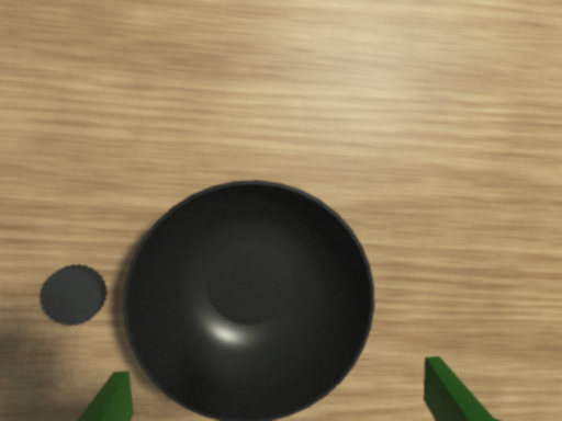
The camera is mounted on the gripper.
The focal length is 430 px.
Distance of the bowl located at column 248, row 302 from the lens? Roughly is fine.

388 millimetres

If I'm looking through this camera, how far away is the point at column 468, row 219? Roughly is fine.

404 millimetres

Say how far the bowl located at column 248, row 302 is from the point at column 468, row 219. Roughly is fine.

219 millimetres

